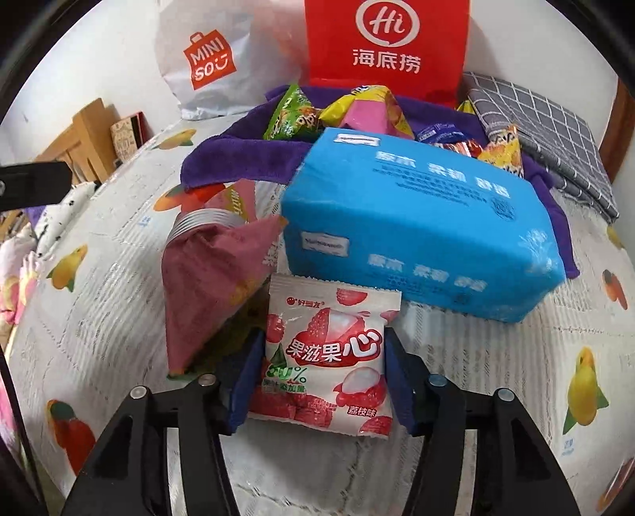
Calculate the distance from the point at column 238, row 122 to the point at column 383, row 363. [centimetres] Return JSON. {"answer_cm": 25.4}
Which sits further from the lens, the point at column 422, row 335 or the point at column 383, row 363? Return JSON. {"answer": "point at column 422, row 335"}
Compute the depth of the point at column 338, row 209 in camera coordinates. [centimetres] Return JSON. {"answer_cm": 10.0}
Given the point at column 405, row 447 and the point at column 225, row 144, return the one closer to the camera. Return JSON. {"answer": "point at column 405, row 447"}
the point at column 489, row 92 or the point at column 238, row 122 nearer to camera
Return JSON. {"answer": "point at column 238, row 122"}
